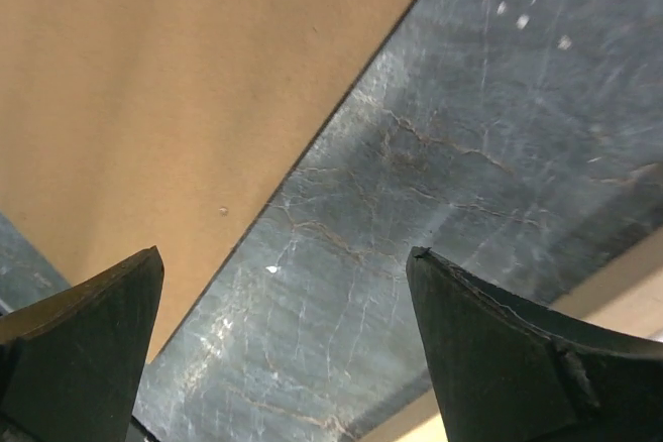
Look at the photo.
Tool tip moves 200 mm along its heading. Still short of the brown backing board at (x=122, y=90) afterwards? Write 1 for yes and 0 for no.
0
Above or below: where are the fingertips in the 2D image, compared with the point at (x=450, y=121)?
below
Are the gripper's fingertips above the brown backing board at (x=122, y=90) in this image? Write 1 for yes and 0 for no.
0
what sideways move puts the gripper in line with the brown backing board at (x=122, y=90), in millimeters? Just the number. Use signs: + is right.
-75
